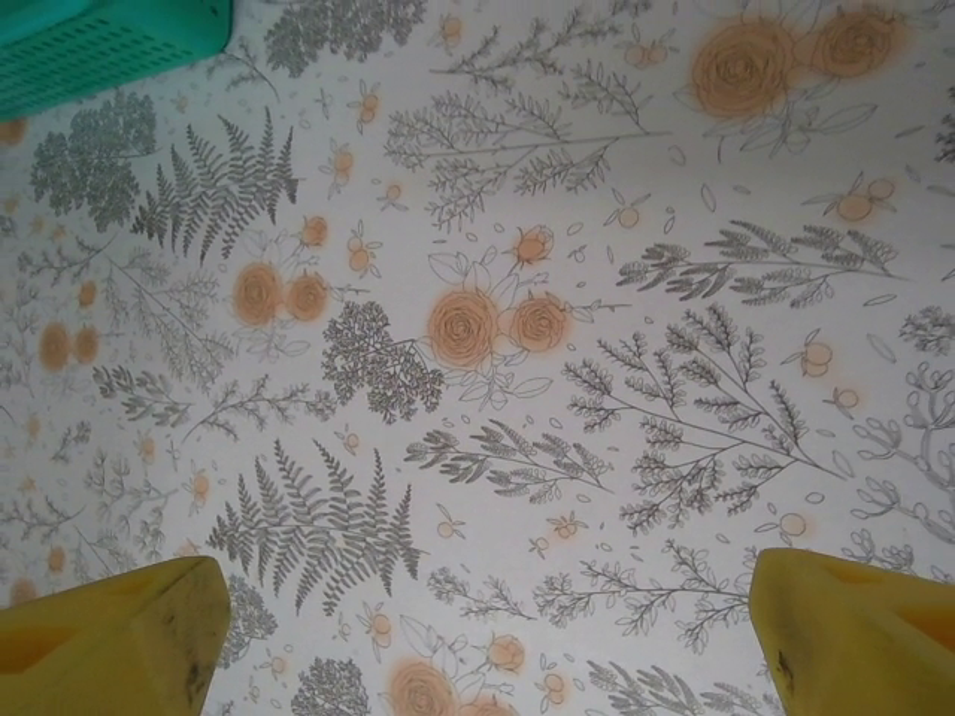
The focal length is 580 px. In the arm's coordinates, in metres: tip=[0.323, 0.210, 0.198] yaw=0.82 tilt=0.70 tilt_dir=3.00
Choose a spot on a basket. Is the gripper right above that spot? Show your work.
Basket: pixel (67, 51)
Going straight down, the gripper lands at: (664, 478)
Gap right in the picture ≈ -0.335 m
Gap up in the picture ≈ 0.262 m
Picture right, in the arm's axes = (cos(yaw), sin(yaw)) = (cos(0.82), sin(0.82)) = (0.682, 0.731)
Picture up, in the arm's axes = (-sin(yaw), cos(yaw)) = (-0.731, 0.682)
Move = gap right · picture right + gap up · picture up = -0.335 · (0.682, 0.731) + 0.262 · (-0.731, 0.682) = (-0.420, -0.066) m
Target = tip + move = (0.323, 0.210) + (-0.420, -0.066) = (-0.097, 0.144) m
Distance to move = √((-0.420)² + (-0.066)²) = 0.425 m
Lined up (within 0.02 m)? 0.425 ≥ 0.02, so no
